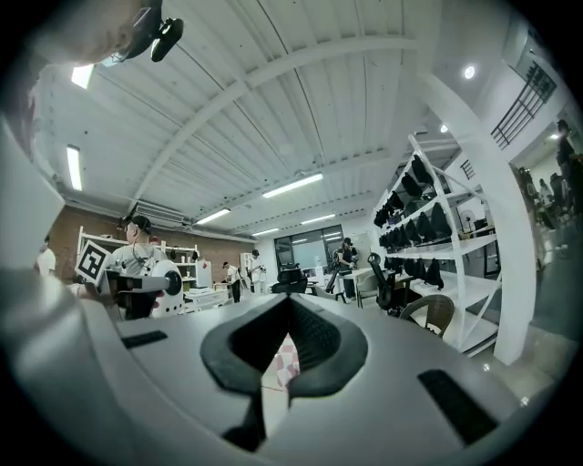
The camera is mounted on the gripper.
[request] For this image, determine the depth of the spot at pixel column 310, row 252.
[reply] I'd say 5.020 metres.
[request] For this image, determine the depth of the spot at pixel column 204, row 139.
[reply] I'd say 1.537 metres.
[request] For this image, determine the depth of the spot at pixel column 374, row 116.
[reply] I'd say 1.455 metres.
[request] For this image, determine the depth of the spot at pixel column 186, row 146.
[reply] I'd say 1.536 metres.
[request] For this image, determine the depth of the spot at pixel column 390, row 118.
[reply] I'd say 1.450 metres.
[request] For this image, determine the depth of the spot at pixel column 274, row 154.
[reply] I'd say 2.083 metres.
